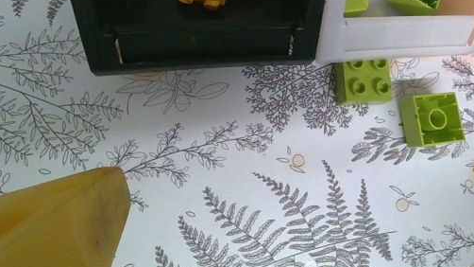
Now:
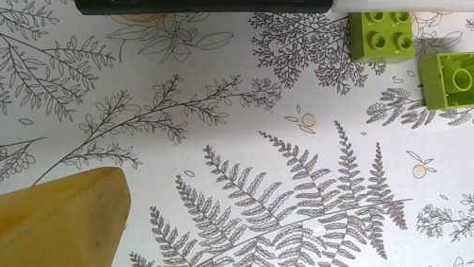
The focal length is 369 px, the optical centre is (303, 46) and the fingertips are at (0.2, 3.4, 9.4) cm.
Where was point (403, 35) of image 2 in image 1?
[381, 81]
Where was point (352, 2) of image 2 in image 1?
[333, 54]
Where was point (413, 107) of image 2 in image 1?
[395, 145]
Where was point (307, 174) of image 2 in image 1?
[298, 211]
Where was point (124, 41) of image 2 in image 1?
[131, 94]
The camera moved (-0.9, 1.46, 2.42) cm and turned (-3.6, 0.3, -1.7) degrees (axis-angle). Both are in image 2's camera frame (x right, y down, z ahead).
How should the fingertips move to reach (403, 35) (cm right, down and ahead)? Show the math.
Match in image 1: (381, 81)
Lens distortion: small
With the camera's turn undone = (381, 81) rotated by (3.6, -0.3, 1.7) degrees = (378, 60)
Parallax in x = 378 − 403 = -25 px
Pixels from centre = 378 − 303 = 75 px
Depth = (focal length × move right − pixels from centre × move ahead) ÷ parallax = (369 × (-0.9) − 75 × 2.42) ÷ (-25) = (-332.1 − 181.5) ÷ (-25) = -513.6 ÷ (-25) = 20.5 cm
Right of the camera = (x − centre x) × depth ÷ focal length = (403 − 303) × 20.5 ÷ 369 = 5.6 cm
Down from the camera = (y − centre y) × depth ÷ focal length = (35 − 46) × 20.5 ÷ 369 = -0.6 cm
From the fingertips = (right, down, depth) − fingertips = (5.6, -0.6, 20.5) − (0.2, 3.4, 9.4) = (5.4, -4.0, 11.1) cm
Between the fingers? no
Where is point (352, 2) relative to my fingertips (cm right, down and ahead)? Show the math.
Match in image 1: (333, 54)
Lens distortion: small
With the camera's turn undone = (333, 54) rotated by (3.6, -0.3, 1.7) degrees = (331, 32)
Parallax in y = 32 − 2 = 30 px
Pixels from centre = 32 − 46 = -14 px
Depth = (focal length × move down − pixels from centre × move ahead) ÷ parallax = (369 × 1.46 − (-14) × 2.42) ÷ 30 = (538.74 − (-33.88)) ÷ 30 = 572.62 ÷ 30 = 19.1 cm
Right of the camera = (x − centre x) × depth ÷ focal length = (352 − 303) × 19.1 ÷ 369 = 2.5 cm
Down from the camera = (y − centre y) × depth ÷ focal length = (2 − 46) × 19.1 ÷ 369 = -2.3 cm
From the fingertips = (right, down, depth) − fingertips = (2.5, -2.3, 19.1) − (0.2, 3.4, 9.4) = (2.3, -5.7, 9.7) cm
Between the fingers? no
